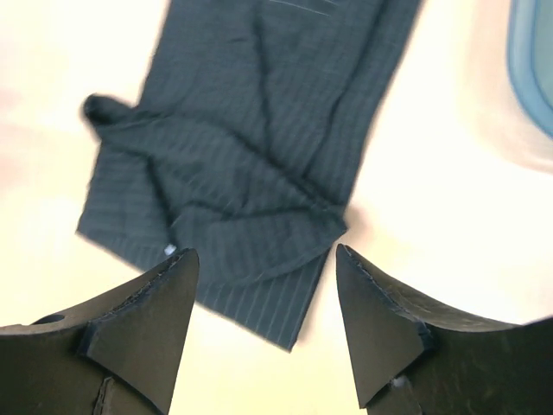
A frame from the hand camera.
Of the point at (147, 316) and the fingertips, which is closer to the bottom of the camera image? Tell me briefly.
The point at (147, 316) is nearer the bottom of the camera image than the fingertips.
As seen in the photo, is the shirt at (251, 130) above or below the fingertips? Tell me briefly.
The shirt at (251, 130) appears above the fingertips in the photo.
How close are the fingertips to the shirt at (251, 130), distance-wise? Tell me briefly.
Close to 220 mm.
